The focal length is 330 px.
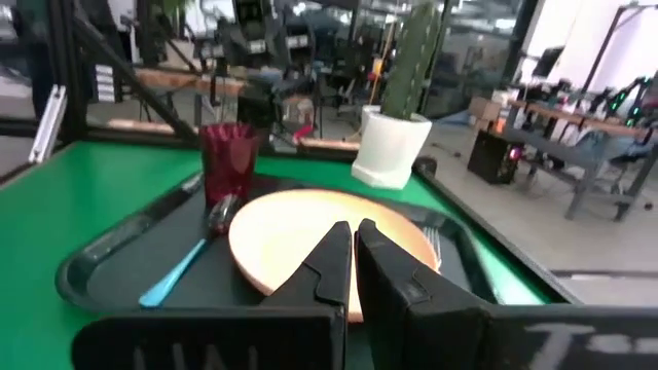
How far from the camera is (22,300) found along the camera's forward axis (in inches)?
12.28

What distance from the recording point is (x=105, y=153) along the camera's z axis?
26.76 inches

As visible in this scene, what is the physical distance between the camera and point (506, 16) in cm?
448.7

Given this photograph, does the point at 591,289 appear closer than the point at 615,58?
Yes

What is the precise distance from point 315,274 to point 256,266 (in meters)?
0.336

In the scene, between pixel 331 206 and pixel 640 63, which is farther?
pixel 640 63

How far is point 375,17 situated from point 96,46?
3869 millimetres

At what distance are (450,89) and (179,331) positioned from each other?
536.0cm

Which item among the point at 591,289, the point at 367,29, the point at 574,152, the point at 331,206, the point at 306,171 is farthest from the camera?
the point at 367,29

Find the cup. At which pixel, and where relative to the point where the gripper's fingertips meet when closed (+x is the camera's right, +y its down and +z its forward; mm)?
(228, 159), offset (-142, -50, 338)

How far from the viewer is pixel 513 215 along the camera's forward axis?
110.96 inches

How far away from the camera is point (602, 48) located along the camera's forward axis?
11.630ft

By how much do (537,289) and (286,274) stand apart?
0.323 metres

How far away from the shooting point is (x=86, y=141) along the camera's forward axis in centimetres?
72.0

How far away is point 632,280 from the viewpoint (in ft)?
6.861

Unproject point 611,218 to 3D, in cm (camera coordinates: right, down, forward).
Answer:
(254.0, 31.4, 296.8)

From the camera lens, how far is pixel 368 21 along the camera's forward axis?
3997 millimetres

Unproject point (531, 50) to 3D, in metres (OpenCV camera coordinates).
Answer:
(2.795, -1.818, 4.559)
